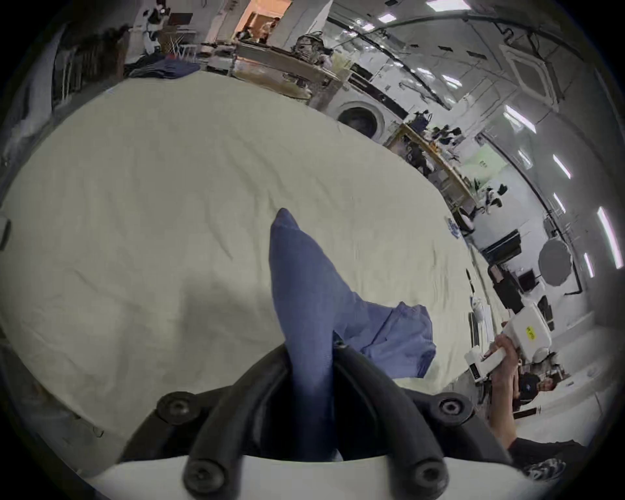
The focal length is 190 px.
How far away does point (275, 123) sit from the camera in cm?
47.4

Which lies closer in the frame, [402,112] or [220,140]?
[220,140]

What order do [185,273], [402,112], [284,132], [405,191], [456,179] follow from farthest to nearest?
1. [456,179]
2. [402,112]
3. [405,191]
4. [284,132]
5. [185,273]

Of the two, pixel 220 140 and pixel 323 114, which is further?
pixel 323 114

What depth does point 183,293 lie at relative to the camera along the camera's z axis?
191 millimetres

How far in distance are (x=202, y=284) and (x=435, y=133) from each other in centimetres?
586.3

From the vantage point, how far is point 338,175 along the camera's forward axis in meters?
0.481

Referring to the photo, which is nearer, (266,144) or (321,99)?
(266,144)

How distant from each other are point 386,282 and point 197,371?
0.380 metres

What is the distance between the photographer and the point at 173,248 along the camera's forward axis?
20.4 centimetres

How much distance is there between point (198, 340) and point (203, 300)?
0.167 feet

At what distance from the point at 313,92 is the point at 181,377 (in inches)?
74.05

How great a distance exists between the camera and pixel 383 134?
1.311 m

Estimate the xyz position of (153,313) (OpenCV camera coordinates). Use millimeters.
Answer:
(-192, 76, 161)

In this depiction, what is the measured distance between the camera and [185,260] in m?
0.208

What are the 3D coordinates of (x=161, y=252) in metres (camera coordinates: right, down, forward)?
(-0.201, 0.002, 0.193)

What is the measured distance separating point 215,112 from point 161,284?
46.1 centimetres

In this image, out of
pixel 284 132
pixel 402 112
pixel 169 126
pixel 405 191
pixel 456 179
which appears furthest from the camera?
pixel 456 179

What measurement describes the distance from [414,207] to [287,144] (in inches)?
21.39

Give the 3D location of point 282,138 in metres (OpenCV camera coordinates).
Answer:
(-0.083, -0.307, 0.444)

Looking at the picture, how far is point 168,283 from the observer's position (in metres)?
0.185

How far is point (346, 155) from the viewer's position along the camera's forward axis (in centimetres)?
58.5

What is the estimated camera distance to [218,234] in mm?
247
